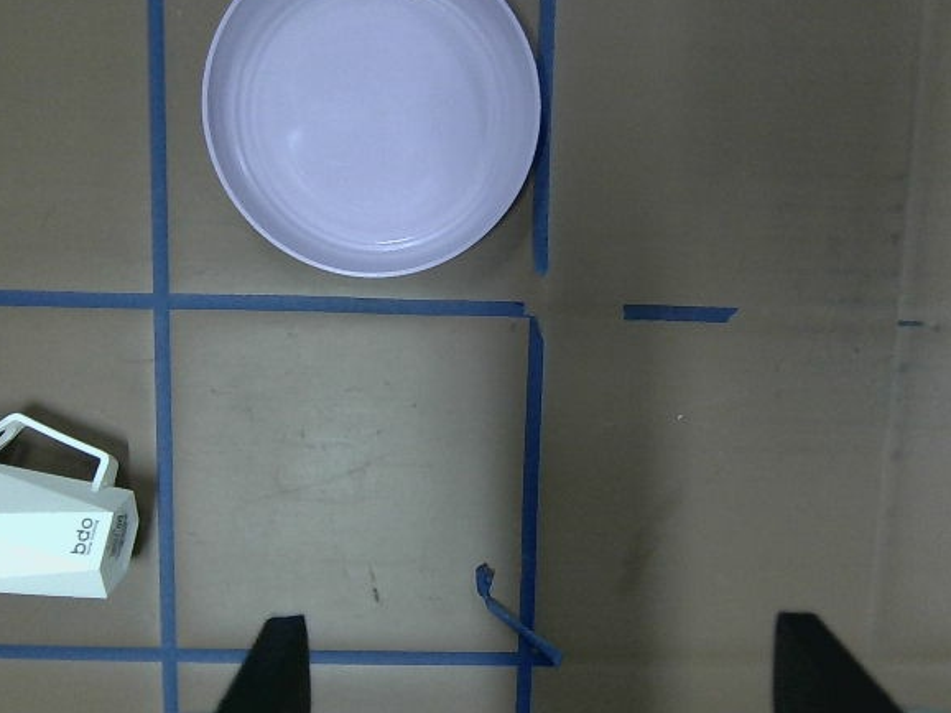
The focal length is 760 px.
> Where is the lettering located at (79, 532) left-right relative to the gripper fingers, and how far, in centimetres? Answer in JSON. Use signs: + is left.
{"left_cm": 24.1}
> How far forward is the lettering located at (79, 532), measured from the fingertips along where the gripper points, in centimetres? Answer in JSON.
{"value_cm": 25.6}
